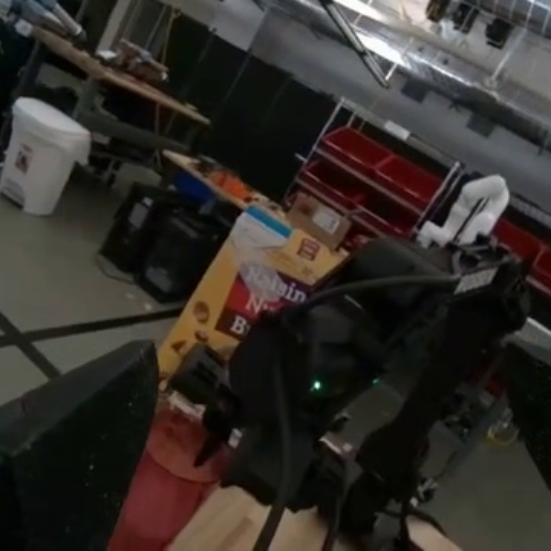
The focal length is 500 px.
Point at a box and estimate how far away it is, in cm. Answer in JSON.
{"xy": [311, 215], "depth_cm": 313.3}
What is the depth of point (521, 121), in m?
4.403
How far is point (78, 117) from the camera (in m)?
3.519
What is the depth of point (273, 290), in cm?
65.8
